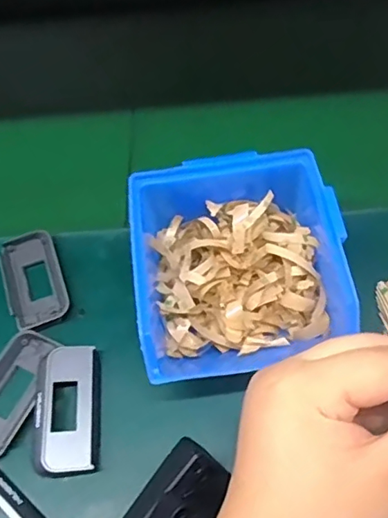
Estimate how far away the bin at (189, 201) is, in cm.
34.1
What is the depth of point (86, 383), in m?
0.314
